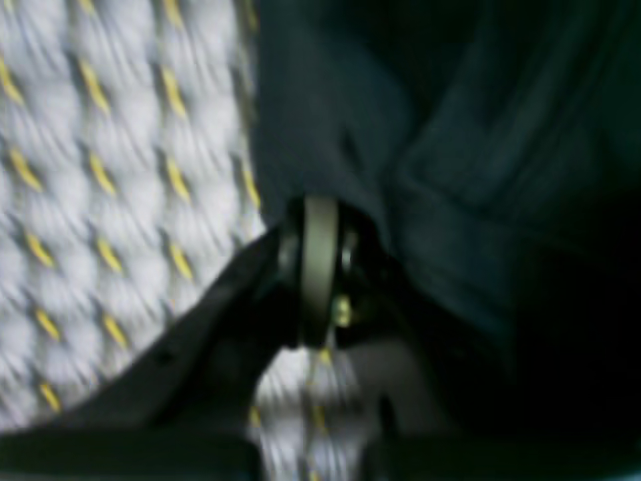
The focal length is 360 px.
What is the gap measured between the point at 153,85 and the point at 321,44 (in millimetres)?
59

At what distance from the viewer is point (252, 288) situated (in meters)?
0.08

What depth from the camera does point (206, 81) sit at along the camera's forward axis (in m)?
0.12

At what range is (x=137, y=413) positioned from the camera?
49 mm

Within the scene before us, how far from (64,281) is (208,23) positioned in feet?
0.36

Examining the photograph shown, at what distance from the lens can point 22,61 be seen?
124mm

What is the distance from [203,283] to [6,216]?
8.0 cm

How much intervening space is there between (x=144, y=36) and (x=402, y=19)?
0.09 metres

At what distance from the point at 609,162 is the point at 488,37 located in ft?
0.20

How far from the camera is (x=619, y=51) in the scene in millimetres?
124

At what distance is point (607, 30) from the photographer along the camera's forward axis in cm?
12.2

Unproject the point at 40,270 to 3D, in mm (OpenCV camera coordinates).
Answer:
(-109, 12, 137)

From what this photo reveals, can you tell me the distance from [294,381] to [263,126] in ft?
0.31

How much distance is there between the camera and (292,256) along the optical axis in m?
0.09

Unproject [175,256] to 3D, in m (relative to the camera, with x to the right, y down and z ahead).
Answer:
(-0.054, 0.006, 0.134)

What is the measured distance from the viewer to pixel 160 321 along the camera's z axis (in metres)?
0.14

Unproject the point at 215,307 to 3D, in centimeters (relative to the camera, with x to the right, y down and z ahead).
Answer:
(-2.2, 1.4, 7.4)

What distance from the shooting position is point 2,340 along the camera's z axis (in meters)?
0.14
